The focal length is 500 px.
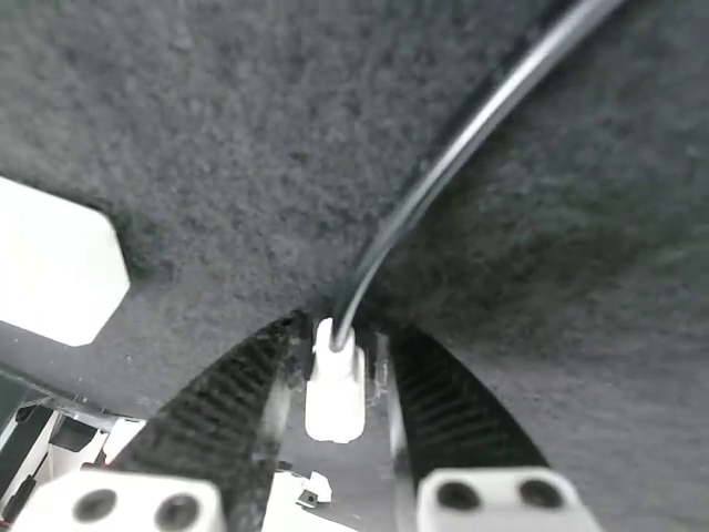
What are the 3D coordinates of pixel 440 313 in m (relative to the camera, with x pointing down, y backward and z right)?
(0.010, -0.107, 0.016)

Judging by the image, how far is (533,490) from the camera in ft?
0.252

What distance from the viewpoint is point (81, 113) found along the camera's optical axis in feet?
0.282

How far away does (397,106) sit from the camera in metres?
0.070

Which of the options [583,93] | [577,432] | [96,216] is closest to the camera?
[583,93]

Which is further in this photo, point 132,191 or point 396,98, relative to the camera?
point 132,191

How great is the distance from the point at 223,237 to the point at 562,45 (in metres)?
0.073

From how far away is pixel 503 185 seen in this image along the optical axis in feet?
0.248

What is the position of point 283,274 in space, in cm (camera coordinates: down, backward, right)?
(0.2, -11.0, -1.8)

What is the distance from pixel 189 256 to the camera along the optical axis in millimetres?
114

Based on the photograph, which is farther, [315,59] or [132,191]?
[132,191]

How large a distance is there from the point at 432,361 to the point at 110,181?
0.076 m

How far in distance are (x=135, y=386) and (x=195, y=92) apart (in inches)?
6.58

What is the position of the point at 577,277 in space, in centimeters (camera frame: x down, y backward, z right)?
(0.2, -8.7, 3.7)

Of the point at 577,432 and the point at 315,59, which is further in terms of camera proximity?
the point at 577,432

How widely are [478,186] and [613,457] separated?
0.109 m

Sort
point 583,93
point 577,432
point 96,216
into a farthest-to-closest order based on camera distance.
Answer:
point 577,432 > point 96,216 > point 583,93

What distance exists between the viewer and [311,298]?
116 millimetres

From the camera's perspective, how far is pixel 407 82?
0.066 metres

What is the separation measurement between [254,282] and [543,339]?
0.213 feet

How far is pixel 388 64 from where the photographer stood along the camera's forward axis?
6.5cm

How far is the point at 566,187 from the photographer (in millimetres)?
73

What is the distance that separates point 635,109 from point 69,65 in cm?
8.2
